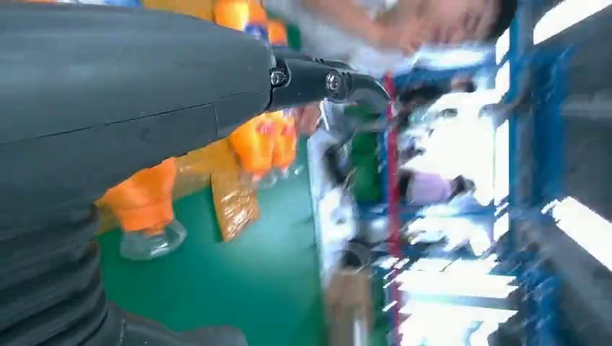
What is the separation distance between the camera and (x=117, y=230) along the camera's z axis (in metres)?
0.33

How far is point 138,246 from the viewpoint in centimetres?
34.1
